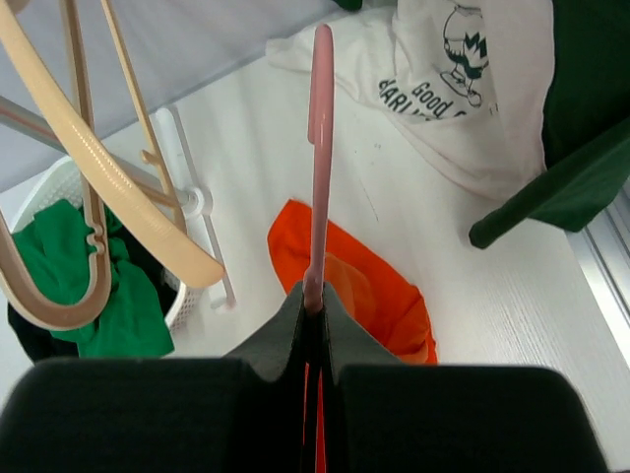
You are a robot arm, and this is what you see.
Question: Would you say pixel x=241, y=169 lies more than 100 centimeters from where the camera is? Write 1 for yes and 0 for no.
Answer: 0

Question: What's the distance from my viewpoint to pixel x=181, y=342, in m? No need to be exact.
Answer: 0.61 meters

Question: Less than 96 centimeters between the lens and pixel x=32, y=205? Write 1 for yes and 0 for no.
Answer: 1

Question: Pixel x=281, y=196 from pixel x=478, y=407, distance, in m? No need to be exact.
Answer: 0.57 meters

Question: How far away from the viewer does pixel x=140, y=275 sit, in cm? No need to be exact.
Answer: 57 centimeters

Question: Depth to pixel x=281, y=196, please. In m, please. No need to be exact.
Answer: 0.59 meters

